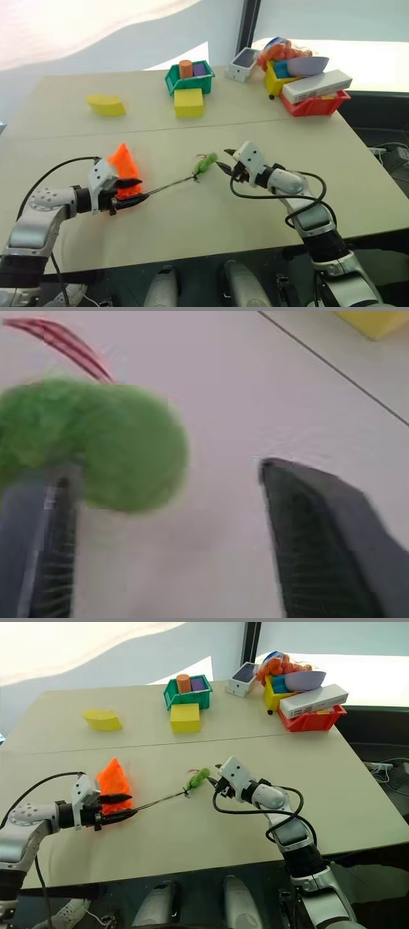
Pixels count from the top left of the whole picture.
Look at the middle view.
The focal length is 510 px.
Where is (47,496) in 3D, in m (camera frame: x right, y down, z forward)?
(-0.024, 0.005, 0.076)

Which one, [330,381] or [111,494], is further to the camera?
[330,381]

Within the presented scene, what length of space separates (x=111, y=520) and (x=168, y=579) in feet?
0.077

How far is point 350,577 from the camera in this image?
0.228ft

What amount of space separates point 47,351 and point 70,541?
0.403ft

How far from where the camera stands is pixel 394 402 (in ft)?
0.865

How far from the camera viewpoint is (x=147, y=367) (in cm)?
20.9

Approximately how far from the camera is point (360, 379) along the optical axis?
267mm

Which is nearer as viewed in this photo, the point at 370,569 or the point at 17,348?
the point at 370,569

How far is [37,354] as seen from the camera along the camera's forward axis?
0.619ft

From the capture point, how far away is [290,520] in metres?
0.092

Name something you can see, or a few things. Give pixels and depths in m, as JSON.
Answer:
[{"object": "green tassel", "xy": [89, 441], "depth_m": 0.129}]

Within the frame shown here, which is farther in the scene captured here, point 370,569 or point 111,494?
point 111,494

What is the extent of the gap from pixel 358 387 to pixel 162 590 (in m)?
0.165

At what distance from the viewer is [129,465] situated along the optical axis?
0.426 feet

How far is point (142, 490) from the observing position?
0.133m

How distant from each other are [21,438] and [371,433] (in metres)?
0.164

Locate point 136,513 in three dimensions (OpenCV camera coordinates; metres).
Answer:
(-0.018, 0.013, 0.138)
